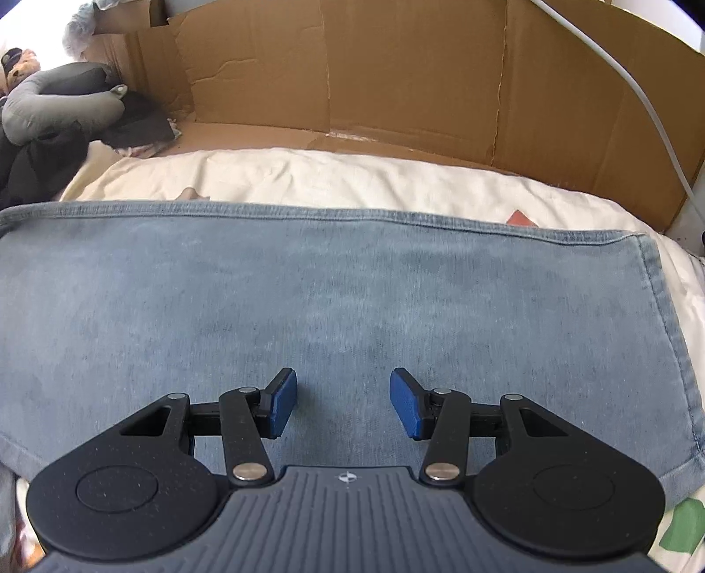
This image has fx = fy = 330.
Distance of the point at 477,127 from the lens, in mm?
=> around 306 millimeters
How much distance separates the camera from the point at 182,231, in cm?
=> around 24.9 centimeters
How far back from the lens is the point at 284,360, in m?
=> around 0.180 meters
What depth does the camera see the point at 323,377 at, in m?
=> around 0.174 meters
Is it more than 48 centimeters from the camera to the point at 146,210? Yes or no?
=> no
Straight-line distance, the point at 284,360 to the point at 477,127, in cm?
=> around 31.1 centimeters
